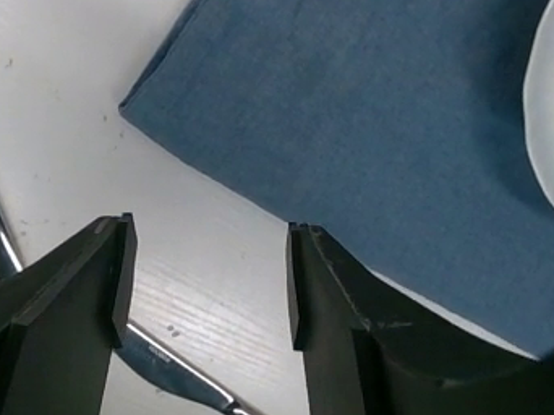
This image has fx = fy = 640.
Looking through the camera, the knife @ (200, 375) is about 384 mm away.
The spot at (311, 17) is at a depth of 316 mm.
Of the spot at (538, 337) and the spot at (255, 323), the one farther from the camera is the spot at (538, 337).
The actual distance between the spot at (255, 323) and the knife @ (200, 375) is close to 45 mm.
